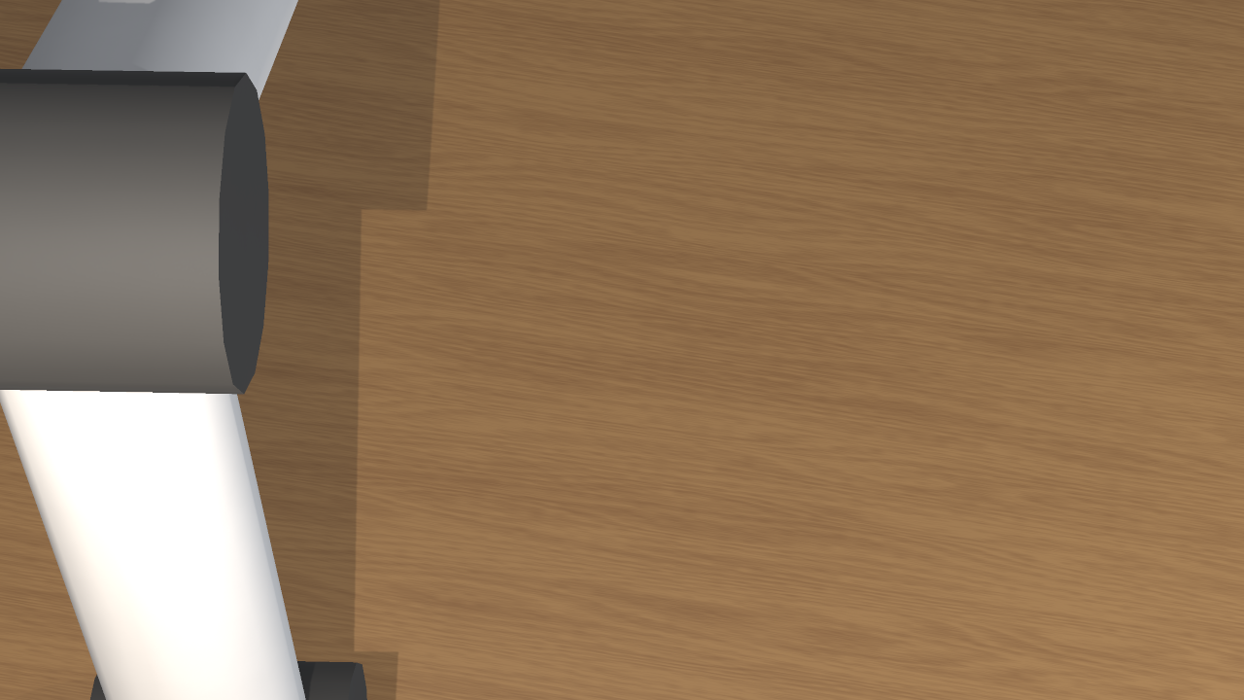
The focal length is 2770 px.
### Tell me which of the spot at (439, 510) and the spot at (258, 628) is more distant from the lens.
The spot at (439, 510).

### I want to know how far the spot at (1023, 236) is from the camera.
1.40 m.

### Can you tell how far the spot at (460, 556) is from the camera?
1.34 m.

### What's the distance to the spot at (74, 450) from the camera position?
0.88 m.

